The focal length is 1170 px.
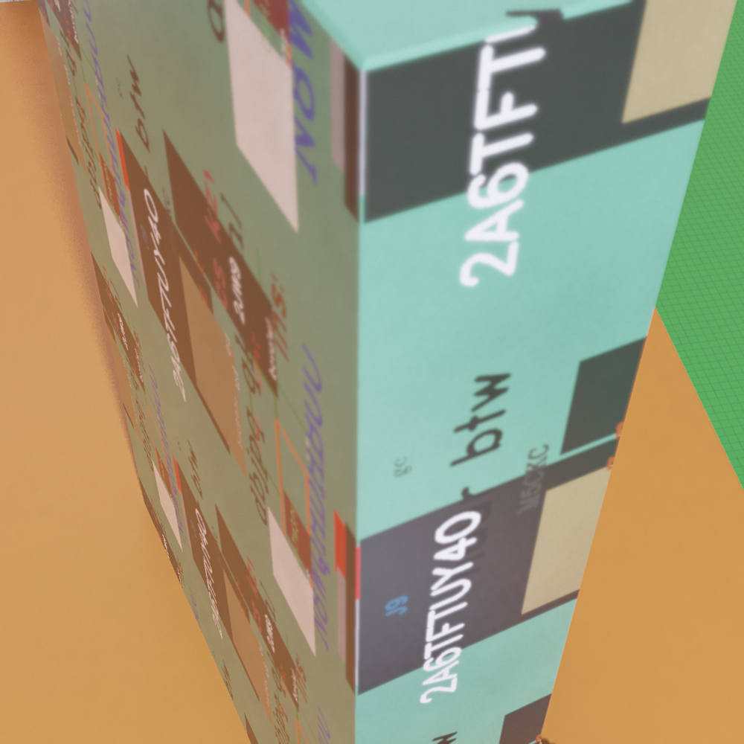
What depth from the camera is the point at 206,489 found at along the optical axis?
1.007 feet

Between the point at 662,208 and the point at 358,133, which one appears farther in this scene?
the point at 662,208

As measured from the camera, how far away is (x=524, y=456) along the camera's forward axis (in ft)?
0.621

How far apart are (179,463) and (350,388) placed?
0.609 ft

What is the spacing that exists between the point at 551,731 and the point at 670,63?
30.6cm

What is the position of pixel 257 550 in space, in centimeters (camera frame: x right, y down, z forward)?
(-2.6, 4.1, 26.7)

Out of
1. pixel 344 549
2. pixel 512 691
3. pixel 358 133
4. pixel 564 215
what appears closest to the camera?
pixel 358 133

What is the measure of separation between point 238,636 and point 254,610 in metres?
0.045

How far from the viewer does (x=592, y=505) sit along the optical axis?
0.212 meters

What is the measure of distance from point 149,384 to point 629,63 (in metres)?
0.227

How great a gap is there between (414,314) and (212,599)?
0.773ft

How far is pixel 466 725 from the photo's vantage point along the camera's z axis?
25.6 centimetres

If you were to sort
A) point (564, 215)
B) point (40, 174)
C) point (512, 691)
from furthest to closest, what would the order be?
point (40, 174)
point (512, 691)
point (564, 215)

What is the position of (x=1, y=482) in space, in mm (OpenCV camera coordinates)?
(-148, 44, 470)

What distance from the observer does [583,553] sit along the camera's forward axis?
0.224 metres

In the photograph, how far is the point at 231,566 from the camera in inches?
12.23

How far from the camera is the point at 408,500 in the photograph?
0.598 feet

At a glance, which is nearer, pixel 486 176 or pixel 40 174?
pixel 486 176

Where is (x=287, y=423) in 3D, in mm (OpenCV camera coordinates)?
(-14, 9, 201)

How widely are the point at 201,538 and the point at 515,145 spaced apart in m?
0.230

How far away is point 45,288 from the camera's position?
547 mm

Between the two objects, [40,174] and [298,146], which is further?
[40,174]

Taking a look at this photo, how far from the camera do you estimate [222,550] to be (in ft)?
1.033
